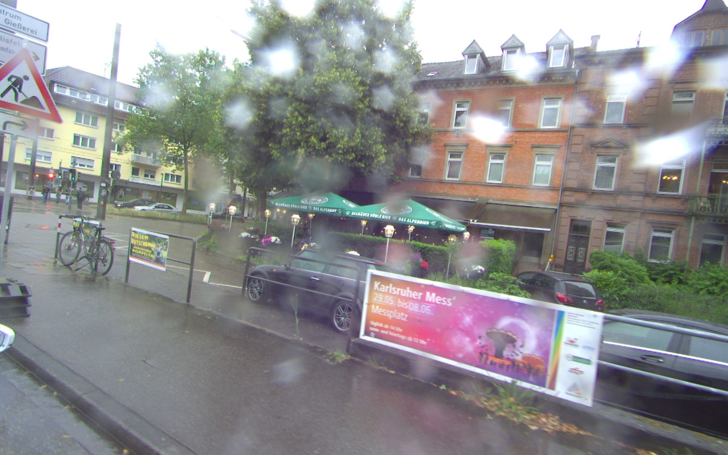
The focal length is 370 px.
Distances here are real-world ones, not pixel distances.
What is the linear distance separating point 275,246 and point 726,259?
22119 mm

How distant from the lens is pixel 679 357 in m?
4.56

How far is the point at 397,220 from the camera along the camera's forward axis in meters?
13.8

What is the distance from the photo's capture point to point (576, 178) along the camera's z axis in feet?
72.1

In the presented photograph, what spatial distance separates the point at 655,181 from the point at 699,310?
9.06 metres

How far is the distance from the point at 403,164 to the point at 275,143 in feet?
29.2

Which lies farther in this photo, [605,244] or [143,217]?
[143,217]

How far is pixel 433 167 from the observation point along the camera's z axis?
86.6ft

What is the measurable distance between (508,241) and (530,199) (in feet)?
18.5

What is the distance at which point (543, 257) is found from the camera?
900 inches

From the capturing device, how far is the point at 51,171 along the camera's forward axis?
145 feet

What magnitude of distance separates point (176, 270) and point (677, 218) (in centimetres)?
2380

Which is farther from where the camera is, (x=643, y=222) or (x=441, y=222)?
(x=643, y=222)

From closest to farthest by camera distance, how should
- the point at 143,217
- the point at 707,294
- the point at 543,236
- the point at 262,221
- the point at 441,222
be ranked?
the point at 441,222
the point at 707,294
the point at 543,236
the point at 262,221
the point at 143,217

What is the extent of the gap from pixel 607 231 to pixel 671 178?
5.39 meters

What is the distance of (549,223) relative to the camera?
20660 millimetres

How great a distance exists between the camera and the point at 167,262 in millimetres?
6590

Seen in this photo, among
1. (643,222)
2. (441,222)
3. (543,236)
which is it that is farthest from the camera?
(543,236)

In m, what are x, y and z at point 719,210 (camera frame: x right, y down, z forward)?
(18.76, -1.41, 19.85)

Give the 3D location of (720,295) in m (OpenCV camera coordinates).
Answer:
(15.86, 2.47, 16.71)

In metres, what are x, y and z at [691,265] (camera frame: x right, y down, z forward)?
(16.85, 1.39, 19.39)

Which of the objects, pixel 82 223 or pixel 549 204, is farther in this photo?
pixel 549 204

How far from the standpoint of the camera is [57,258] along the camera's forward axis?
8.75 metres
